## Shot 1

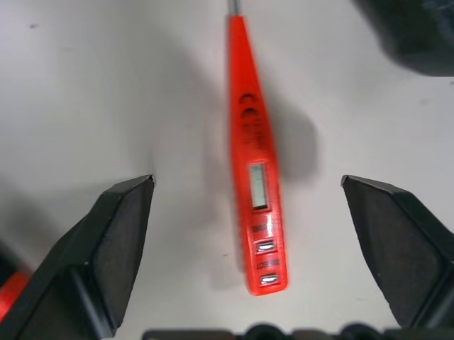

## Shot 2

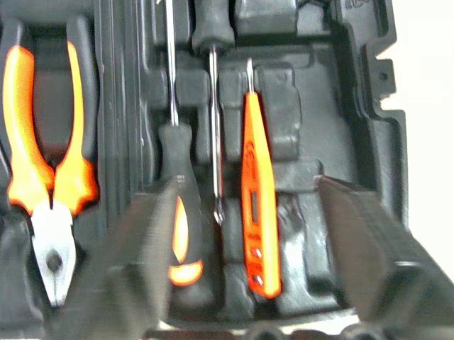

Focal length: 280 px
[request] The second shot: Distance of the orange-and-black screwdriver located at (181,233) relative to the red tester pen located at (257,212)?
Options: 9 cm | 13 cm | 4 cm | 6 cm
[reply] 4 cm
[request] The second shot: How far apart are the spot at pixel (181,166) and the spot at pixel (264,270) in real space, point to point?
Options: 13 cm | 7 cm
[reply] 7 cm
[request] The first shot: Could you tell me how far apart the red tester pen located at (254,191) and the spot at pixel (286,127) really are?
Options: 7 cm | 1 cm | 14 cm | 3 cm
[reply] 3 cm
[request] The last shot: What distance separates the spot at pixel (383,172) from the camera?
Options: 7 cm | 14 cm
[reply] 14 cm
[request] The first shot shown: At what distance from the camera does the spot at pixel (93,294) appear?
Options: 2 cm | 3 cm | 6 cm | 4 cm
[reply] 6 cm
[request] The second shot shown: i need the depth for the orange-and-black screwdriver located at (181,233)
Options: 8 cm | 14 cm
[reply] 14 cm
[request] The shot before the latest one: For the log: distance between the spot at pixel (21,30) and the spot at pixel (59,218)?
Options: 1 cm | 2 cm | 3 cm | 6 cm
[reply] 6 cm
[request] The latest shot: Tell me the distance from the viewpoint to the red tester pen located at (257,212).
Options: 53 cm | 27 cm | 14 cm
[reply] 14 cm
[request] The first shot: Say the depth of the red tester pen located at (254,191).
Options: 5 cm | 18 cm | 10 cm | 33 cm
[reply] 10 cm
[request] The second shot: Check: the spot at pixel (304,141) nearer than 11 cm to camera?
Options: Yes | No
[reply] No
